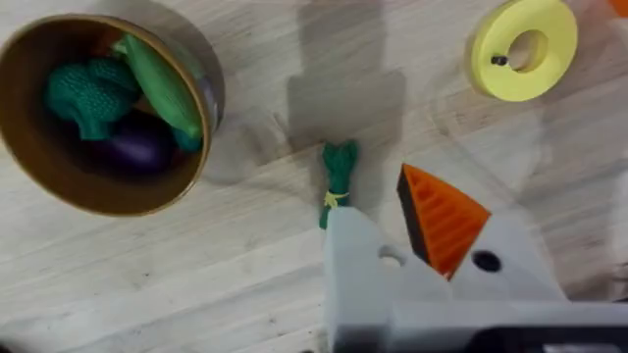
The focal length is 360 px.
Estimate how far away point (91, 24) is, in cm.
26.9
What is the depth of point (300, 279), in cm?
40.7
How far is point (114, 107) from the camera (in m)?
0.268
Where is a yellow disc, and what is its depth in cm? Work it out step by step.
Pixel: (542, 16)
Endpoints: (471, 50), (574, 50)
Apparent size = 574 - 471 = 103 px
Physical size: about 9.4 cm
Distance = focal length * physical size / apparent size = 360 * 9.4 / 103 = 32.9 cm
